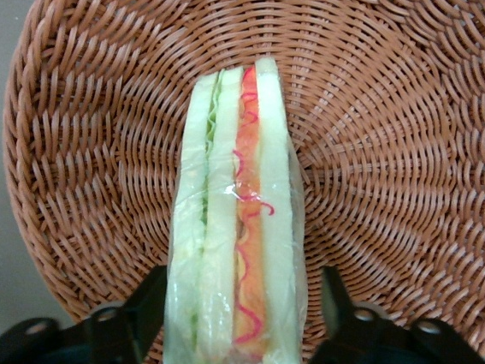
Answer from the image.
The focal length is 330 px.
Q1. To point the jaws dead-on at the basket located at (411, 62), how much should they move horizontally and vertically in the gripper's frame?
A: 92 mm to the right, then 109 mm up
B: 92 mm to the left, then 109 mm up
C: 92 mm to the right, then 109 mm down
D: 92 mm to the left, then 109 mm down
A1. A

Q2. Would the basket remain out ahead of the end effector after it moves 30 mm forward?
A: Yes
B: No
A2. A

